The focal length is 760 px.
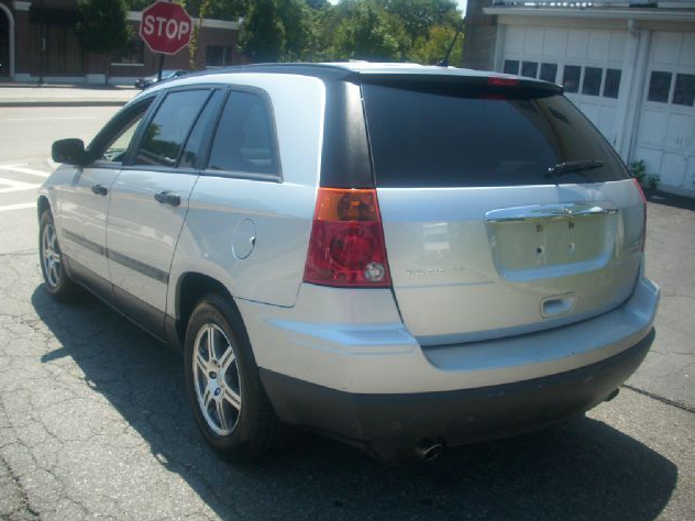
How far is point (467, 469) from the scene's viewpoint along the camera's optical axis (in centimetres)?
351

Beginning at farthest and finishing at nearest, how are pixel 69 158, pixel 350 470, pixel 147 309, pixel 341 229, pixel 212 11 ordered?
1. pixel 212 11
2. pixel 69 158
3. pixel 147 309
4. pixel 350 470
5. pixel 341 229

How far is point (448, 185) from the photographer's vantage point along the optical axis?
2930 mm

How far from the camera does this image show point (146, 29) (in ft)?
35.5

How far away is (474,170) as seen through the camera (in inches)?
119

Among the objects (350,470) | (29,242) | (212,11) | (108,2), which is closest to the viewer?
(350,470)

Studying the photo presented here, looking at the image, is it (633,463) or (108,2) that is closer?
(633,463)

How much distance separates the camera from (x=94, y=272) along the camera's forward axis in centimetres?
485

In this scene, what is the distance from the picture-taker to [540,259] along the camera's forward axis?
3.05 m

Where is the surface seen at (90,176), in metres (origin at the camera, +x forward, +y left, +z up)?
(4.86, 1.64, 0.54)

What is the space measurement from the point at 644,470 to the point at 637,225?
114 cm

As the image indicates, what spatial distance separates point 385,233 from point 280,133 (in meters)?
0.74

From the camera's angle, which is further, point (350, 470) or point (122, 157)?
point (122, 157)

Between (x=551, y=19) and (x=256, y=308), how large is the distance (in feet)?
38.3

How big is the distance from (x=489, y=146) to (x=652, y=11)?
964 cm

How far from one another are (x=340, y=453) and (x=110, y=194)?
208cm

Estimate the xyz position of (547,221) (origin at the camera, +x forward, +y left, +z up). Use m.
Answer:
(3.06, -0.80, 0.16)

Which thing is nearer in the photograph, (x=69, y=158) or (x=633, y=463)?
(x=633, y=463)

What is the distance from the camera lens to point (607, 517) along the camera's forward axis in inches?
124

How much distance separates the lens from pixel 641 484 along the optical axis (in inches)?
135

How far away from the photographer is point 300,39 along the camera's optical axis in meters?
54.9

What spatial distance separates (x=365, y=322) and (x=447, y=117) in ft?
3.17

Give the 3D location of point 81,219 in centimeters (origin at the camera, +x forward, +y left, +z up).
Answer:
(496, 173, 27)
